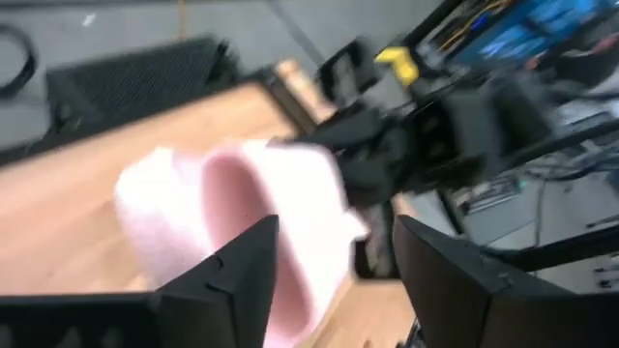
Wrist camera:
nearer the camera, the spot at pixel (372, 291) or the spot at pixel (441, 101) = spot at pixel (441, 101)
direct distance the spot at pixel (454, 274)–the spot at pixel (180, 77) (m) = 1.14
straight-line distance the spot at pixel (291, 325) to the spot at pixel (372, 291) (m) = 0.65
